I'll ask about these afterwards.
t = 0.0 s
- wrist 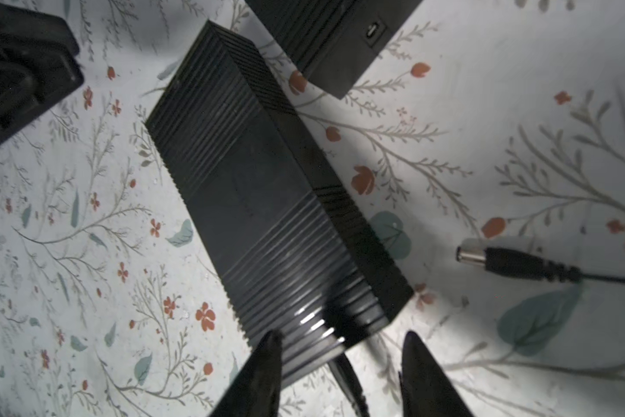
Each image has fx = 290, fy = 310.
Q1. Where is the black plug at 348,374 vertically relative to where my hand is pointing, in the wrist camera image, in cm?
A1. down 3.8

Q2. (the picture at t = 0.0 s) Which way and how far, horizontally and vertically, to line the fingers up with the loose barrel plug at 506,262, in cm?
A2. right 5.6, then up 2.2

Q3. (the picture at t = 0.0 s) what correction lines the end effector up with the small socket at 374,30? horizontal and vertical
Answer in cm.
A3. right 1.4, then up 8.5

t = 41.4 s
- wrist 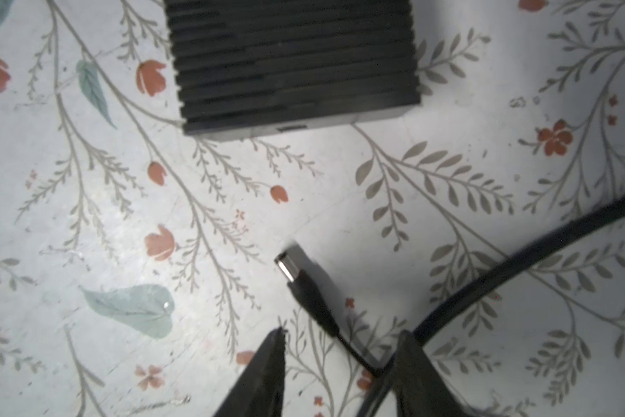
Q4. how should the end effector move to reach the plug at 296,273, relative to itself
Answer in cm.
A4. left 1.6, then up 0.9, then forward 2.2

